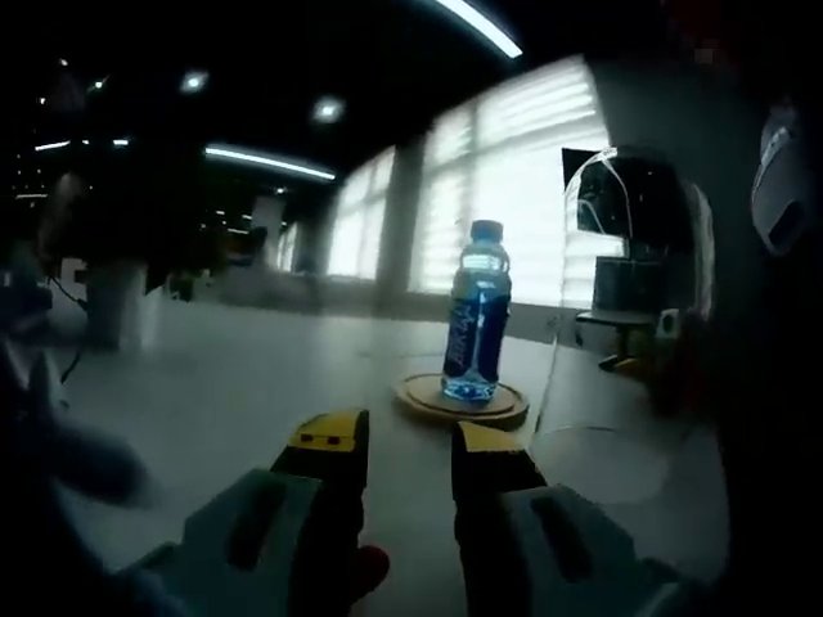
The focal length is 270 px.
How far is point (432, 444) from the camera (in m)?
0.21
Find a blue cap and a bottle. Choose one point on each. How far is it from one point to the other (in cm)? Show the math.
Blue cap: pixel (484, 230), depth: about 30.1 cm
Bottle: pixel (481, 289), depth: about 28.7 cm
Offset in the image plane: about 6.9 cm
Depth offset = 30.1 - 28.7 = 1.4 cm
Straight-line distance = sqrt(offset in the image plane^2 + depth offset^2) = sqrt(6.9^2 + 1.4^2) = 7.0 cm
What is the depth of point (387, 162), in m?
3.14
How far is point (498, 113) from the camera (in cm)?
181.6
